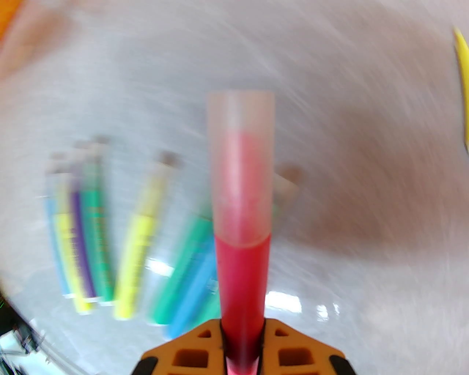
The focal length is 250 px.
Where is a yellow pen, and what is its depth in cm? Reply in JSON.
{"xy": [144, 223], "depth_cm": 15.4}
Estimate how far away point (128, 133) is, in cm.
16.5
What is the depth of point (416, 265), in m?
0.133
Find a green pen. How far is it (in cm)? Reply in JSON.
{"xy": [92, 192], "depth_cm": 16.3}
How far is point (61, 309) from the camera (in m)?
0.205
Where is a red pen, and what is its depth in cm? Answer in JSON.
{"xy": [240, 116], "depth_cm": 4.8}
